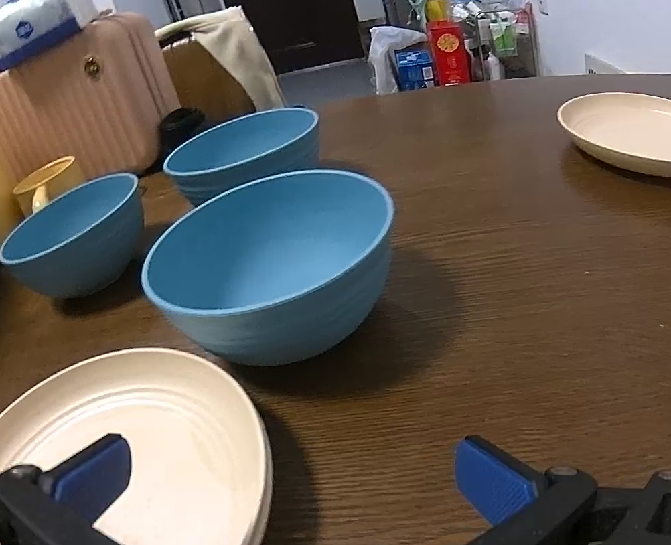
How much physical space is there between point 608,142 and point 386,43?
6.539ft

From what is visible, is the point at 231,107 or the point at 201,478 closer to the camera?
the point at 201,478

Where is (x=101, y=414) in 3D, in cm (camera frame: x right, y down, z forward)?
(-14.6, 8.7, 27.7)

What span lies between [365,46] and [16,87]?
15.145 ft

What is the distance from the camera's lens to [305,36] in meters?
4.618

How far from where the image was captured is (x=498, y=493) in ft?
0.328

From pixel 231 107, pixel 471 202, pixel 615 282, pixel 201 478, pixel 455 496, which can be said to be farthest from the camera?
pixel 231 107

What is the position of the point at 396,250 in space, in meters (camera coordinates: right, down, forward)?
(0.046, -0.017, 0.374)

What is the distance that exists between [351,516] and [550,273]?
8.15 inches

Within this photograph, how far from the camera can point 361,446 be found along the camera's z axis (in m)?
0.237

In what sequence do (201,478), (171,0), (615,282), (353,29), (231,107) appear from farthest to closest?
1. (353,29)
2. (171,0)
3. (231,107)
4. (615,282)
5. (201,478)

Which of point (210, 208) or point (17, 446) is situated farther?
point (210, 208)

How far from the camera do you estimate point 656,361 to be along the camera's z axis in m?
0.234

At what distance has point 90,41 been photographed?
0.551 meters

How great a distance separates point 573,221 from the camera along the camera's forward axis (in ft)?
1.170

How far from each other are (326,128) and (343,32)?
178.19 inches

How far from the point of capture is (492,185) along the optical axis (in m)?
0.429

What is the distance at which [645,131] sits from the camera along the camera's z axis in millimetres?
452

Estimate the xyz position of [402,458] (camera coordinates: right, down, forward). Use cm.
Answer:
(3.3, 8.9, 22.6)

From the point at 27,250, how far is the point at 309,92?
12.679 feet

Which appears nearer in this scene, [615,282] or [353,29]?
[615,282]

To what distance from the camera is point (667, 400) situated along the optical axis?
21.2 centimetres

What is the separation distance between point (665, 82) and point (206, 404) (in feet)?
2.581
